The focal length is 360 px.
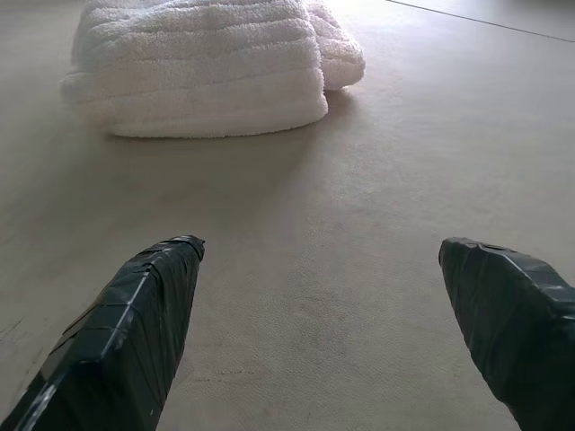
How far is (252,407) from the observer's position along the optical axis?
97 mm

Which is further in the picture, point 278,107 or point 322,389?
point 278,107

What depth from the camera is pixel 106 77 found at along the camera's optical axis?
0.150 m

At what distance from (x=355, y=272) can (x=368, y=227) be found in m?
0.022

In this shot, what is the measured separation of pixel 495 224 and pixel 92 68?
0.181 m

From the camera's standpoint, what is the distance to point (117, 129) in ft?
0.527

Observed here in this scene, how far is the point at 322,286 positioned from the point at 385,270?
2.4 cm

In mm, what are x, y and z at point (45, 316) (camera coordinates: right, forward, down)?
(-76, 111, 32)

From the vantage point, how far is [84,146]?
0.163 metres

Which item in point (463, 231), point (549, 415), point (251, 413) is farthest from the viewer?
point (463, 231)

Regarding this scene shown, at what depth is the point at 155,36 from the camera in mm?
151

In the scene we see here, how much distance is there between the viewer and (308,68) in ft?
0.511

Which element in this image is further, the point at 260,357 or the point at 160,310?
the point at 260,357

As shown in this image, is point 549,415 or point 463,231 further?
point 463,231

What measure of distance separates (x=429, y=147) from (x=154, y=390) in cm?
15.4

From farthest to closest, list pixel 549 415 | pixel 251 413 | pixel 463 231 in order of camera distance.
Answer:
1. pixel 463 231
2. pixel 251 413
3. pixel 549 415

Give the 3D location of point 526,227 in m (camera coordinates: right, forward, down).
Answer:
(0.095, 0.136, 0.004)

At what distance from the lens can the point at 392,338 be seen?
109mm

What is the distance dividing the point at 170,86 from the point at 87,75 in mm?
37

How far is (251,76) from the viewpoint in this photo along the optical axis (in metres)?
0.152

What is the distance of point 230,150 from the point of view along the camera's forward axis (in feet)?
0.533

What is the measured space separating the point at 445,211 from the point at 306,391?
0.295 ft

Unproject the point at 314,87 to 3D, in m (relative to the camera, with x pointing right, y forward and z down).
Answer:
(0.014, 0.164, -0.061)
